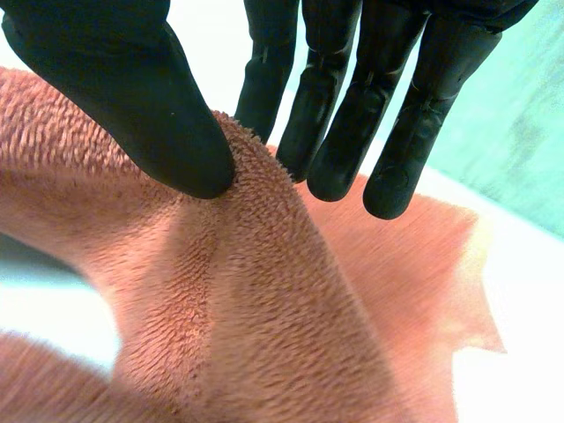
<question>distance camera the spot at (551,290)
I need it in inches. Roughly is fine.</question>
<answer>13 in</answer>
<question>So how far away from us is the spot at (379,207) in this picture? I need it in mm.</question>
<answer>119 mm</answer>
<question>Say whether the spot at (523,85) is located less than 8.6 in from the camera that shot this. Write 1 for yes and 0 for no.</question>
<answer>0</answer>
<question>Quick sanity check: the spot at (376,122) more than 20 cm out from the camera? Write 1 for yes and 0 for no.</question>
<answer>0</answer>
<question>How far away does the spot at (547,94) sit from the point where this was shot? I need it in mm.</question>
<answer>451 mm</answer>
